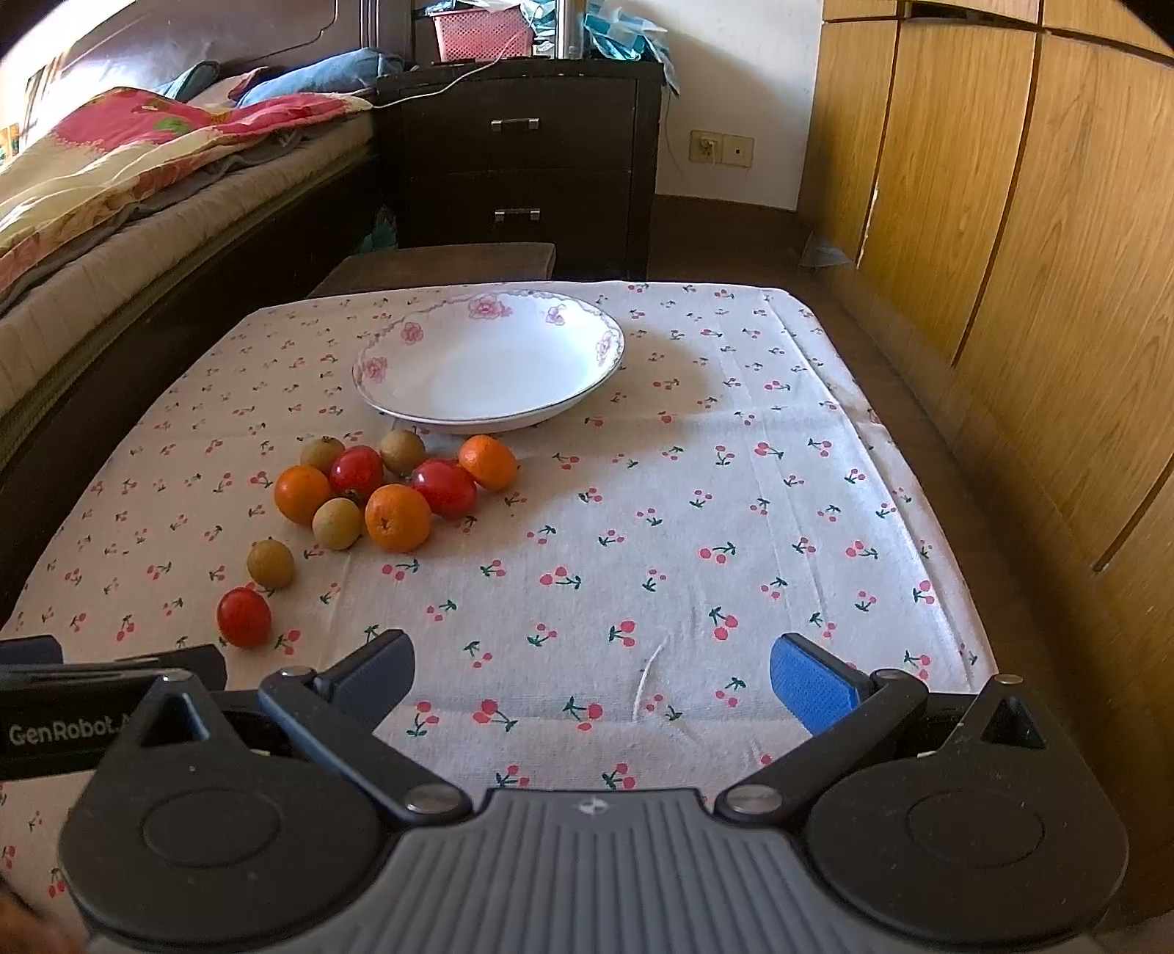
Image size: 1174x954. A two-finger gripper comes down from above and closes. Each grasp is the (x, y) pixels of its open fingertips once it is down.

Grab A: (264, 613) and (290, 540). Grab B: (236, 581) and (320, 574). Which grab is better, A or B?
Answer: B

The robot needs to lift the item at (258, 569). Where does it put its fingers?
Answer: [[239, 583], [318, 567]]

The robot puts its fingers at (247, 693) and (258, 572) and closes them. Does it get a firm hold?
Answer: No

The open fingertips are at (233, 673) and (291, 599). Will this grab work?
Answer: Yes

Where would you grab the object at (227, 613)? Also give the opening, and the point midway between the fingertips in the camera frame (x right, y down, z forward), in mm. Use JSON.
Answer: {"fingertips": [[215, 628], [290, 628]], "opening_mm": 46, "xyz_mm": [-164, 56, 225]}

